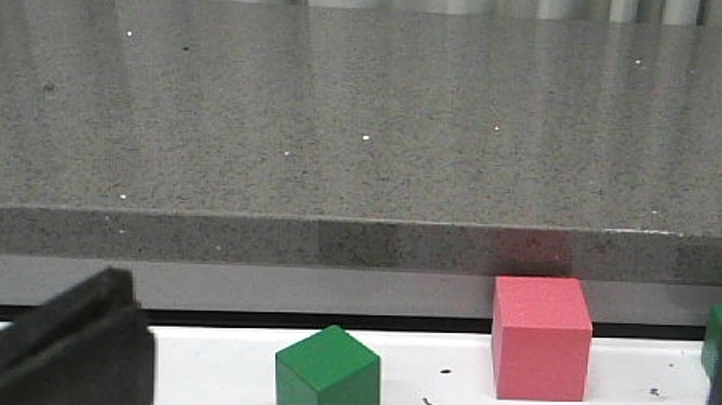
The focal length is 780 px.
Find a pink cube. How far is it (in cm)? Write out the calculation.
Position in the image: (540, 312)
Opposite edges: (541, 277), (541, 399)
Apparent size = 399 - 277 = 122 px
True size ≈ 8.2 cm
Depth = focal length × true size / apparent size = 780 × 8.2 / 122 = 52.4 cm
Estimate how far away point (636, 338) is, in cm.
60.2
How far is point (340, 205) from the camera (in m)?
0.575
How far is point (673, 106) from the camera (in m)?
0.810
